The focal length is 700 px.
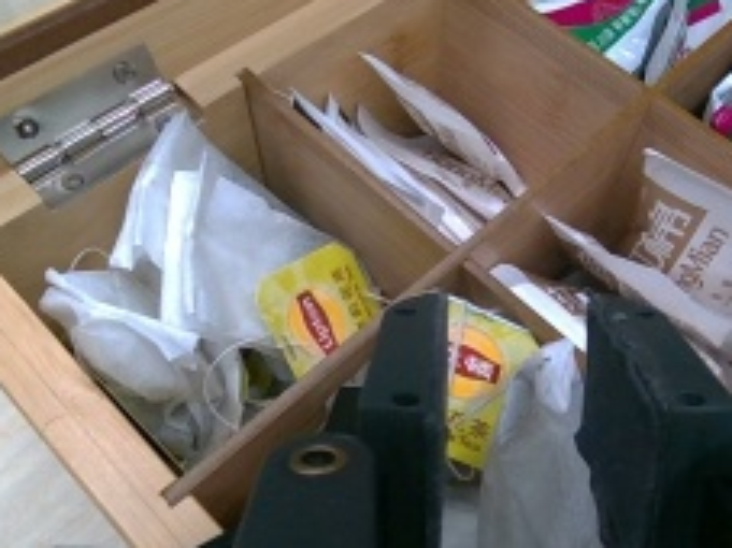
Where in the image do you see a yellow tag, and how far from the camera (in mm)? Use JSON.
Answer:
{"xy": [478, 372], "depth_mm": 130}

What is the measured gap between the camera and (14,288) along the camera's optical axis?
158 millimetres

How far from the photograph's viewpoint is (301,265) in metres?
0.16

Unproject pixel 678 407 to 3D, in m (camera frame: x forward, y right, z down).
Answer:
(0.071, 0.034, 0.014)

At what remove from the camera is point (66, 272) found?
0.540 feet

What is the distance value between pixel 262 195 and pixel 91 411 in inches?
2.53

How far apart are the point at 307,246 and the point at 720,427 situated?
0.367 feet

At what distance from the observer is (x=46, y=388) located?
0.13m

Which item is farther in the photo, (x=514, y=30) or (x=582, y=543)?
(x=514, y=30)

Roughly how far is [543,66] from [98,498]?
149mm

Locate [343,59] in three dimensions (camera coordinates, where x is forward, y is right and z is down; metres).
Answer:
(0.190, -0.005, -0.056)

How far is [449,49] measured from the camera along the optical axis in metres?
0.21

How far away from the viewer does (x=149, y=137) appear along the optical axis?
0.17 meters

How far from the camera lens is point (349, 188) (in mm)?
163

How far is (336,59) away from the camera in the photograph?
7.44 inches

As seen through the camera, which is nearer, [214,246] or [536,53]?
[214,246]

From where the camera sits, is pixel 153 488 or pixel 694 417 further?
pixel 153 488

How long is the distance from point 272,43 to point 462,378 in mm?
100

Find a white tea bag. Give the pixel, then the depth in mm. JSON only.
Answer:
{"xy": [536, 481], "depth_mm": 102}
